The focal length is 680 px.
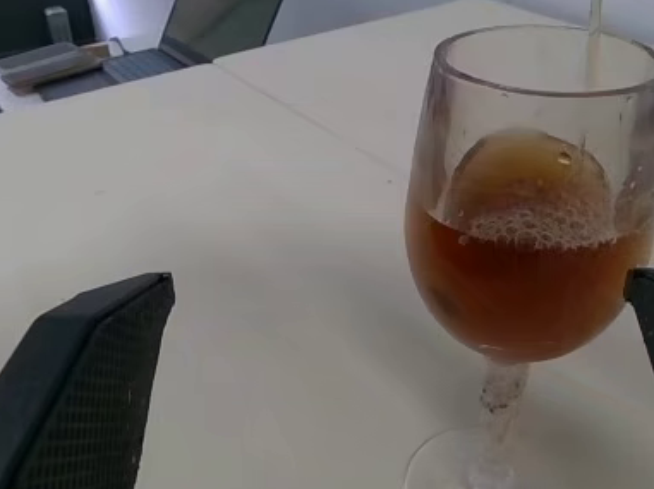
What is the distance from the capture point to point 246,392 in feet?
1.065

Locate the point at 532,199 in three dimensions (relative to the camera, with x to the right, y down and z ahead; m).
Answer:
(0.050, -0.011, 0.164)

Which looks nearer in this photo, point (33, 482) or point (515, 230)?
point (33, 482)

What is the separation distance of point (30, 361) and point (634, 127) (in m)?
0.141

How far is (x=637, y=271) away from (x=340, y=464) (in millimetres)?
209

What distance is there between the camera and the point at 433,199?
0.180m

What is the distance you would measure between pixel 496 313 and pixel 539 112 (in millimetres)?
54

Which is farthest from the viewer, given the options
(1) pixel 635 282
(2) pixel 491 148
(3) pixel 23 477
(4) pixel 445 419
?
(4) pixel 445 419

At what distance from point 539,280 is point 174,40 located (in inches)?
41.44

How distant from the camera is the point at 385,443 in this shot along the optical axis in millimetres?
295

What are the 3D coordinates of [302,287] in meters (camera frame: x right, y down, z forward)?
(-0.014, 0.025, 0.389)

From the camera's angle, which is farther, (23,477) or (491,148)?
(491,148)

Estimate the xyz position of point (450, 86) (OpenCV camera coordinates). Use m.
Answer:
(0.030, -0.038, 0.163)

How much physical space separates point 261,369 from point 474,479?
11.6 cm

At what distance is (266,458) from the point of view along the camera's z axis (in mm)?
292

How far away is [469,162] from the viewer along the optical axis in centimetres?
16.8

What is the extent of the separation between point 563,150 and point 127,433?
119 mm

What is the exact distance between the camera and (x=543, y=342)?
0.594 ft

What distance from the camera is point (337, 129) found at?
1.881 feet

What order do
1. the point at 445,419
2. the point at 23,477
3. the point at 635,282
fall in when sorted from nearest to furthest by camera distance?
the point at 23,477
the point at 635,282
the point at 445,419

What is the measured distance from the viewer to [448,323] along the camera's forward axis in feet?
0.634

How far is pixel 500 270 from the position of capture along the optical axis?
0.562 ft

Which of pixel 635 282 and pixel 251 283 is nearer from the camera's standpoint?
pixel 635 282
